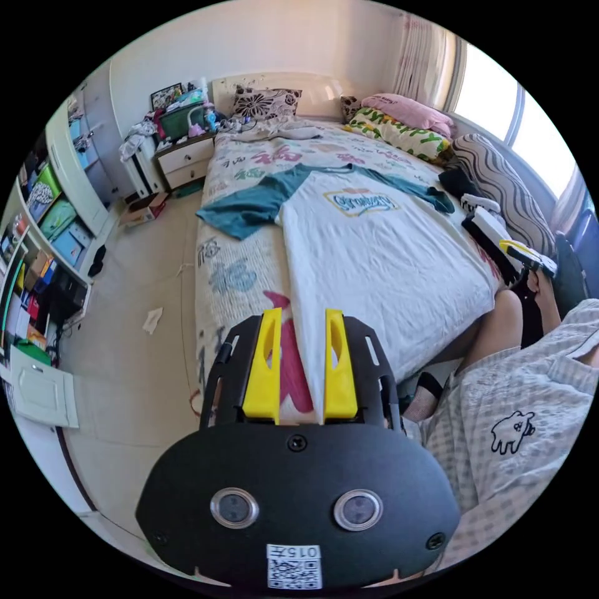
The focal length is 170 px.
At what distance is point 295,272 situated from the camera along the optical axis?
294 mm

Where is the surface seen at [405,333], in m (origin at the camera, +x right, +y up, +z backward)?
(0.176, -0.050, -0.269)

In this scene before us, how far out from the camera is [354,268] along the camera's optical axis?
330mm

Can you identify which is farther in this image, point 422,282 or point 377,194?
point 377,194

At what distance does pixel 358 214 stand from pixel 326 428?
0.47 metres

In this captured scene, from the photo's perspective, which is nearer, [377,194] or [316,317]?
[316,317]

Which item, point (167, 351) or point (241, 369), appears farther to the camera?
point (167, 351)

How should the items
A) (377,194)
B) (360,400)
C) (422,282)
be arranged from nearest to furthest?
1. (360,400)
2. (422,282)
3. (377,194)

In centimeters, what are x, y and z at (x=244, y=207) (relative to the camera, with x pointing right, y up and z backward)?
(-14.9, 25.0, -39.6)

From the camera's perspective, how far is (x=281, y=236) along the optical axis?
0.36 m

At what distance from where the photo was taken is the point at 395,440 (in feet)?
0.14

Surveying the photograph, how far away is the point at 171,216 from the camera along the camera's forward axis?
119.4 cm

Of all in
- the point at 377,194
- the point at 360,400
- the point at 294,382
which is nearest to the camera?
the point at 360,400

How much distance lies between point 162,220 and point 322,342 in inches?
70.85

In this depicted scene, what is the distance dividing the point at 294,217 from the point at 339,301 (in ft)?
0.79

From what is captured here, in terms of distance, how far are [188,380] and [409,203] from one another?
1.17m

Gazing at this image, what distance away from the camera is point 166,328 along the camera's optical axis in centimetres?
77.3

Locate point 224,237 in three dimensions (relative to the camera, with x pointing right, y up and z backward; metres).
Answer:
(-0.179, 0.154, -0.362)

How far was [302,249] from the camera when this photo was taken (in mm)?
337

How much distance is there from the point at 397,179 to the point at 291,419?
0.87 m

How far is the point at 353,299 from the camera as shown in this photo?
29.1cm

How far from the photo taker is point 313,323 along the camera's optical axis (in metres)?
0.26

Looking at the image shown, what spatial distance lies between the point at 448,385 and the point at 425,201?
2.110ft
